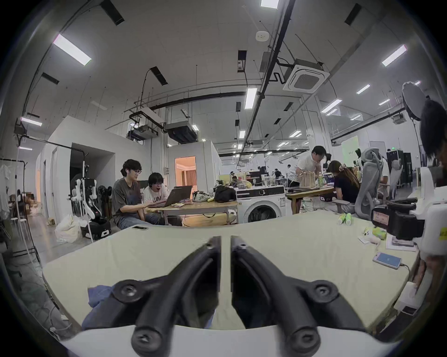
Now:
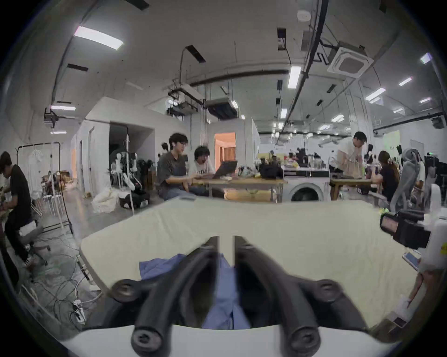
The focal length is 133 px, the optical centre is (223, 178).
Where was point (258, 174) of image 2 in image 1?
[212, 198]
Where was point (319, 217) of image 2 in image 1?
[272, 235]
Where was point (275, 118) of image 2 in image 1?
[235, 139]
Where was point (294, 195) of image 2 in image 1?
[250, 215]
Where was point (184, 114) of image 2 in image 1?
[145, 138]
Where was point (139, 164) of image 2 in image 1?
[100, 191]
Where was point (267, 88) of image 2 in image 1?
[226, 110]
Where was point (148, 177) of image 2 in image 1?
[109, 205]
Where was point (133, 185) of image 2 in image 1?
[93, 213]
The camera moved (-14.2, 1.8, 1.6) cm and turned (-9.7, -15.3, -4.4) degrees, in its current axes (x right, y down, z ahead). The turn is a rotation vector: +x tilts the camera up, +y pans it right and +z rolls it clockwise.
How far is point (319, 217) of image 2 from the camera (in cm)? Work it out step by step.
In image 1: (272, 235)
Lens distortion: too large to triangulate
Estimated depth ≈ 71.5 cm
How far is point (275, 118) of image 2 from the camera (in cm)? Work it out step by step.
In image 1: (235, 139)
Lens distortion: too large to triangulate
Estimated depth ≈ 783.2 cm
